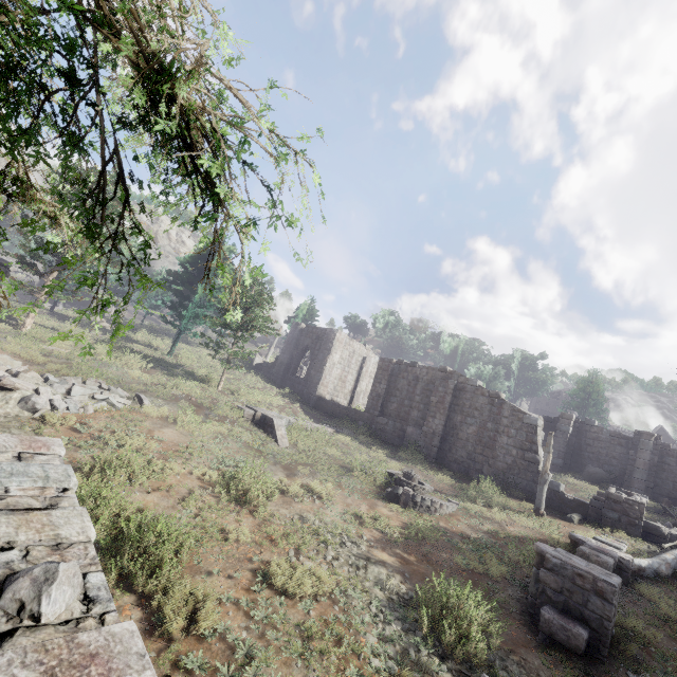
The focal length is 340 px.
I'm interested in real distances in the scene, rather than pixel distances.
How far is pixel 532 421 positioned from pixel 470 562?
35.4 ft

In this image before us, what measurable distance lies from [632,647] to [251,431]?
13617 mm

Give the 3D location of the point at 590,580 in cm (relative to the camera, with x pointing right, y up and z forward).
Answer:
(542, -519, 727)

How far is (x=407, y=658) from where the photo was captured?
5.93 metres

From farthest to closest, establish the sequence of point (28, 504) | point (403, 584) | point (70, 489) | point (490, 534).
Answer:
1. point (490, 534)
2. point (403, 584)
3. point (70, 489)
4. point (28, 504)

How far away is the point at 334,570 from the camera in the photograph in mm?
7809

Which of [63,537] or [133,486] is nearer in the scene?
[63,537]

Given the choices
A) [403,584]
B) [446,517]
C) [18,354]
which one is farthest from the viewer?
[18,354]

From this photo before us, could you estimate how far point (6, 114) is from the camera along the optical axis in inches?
55.3

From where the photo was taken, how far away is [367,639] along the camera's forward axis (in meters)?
6.16

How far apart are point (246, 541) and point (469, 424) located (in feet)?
51.6

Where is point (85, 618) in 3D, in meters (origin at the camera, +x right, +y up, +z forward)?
(-1.65, -1.83, 2.21)

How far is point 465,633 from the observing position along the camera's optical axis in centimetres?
678

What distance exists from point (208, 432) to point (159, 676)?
30.3 feet

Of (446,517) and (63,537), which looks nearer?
(63,537)

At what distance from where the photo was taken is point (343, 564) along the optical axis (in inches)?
325

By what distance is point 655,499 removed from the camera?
65.2ft

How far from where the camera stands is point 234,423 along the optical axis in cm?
1572

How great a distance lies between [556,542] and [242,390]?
56.0ft

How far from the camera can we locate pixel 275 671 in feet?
16.9

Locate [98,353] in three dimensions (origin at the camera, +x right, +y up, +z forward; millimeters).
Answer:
(-13493, -864, 19062)

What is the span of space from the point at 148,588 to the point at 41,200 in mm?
6083

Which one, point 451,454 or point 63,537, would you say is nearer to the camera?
point 63,537
